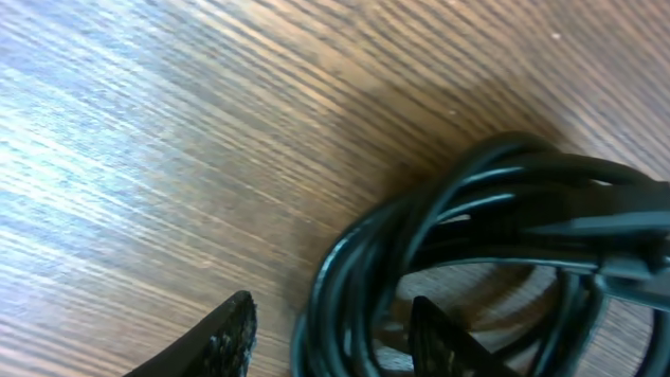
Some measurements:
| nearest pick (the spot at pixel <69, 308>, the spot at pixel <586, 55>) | the spot at pixel <586, 55> |
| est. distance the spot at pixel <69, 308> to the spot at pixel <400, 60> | 13 centimeters |
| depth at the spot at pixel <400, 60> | 9 centimeters |
